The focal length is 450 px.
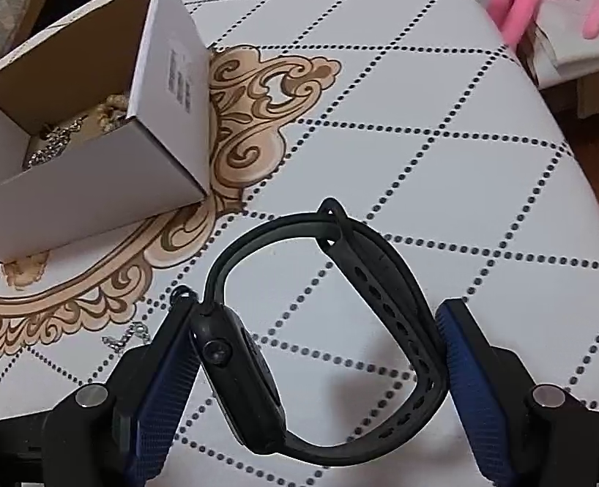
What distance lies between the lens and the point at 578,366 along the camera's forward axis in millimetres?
147

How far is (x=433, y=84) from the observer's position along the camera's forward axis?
0.217 m

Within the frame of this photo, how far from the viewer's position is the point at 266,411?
91 millimetres

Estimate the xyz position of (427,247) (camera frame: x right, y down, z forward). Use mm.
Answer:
(54, 2, 187)

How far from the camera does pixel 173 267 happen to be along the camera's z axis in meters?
0.225

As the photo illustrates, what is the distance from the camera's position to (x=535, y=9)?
0.496 m

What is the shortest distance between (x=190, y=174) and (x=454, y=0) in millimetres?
188

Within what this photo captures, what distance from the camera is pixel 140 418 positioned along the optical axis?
0.233 ft

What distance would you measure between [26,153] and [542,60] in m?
0.581

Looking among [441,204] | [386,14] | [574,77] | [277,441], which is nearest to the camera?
[277,441]

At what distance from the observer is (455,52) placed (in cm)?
22.0

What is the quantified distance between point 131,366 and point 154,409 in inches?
0.44

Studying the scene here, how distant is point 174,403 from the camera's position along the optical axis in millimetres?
87

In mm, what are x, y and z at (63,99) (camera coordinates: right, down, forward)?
(-177, -102, 290)

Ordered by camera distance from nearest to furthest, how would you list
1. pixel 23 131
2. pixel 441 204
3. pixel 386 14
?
pixel 441 204 < pixel 386 14 < pixel 23 131

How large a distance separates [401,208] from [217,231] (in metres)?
0.091

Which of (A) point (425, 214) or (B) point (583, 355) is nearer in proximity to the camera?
(B) point (583, 355)

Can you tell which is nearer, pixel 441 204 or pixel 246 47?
pixel 441 204

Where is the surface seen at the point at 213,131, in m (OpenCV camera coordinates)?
(-0.050, -0.064, 0.253)

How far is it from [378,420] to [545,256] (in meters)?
0.095

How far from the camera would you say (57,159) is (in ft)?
0.605

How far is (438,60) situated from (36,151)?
29.5cm

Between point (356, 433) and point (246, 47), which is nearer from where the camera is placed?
point (356, 433)
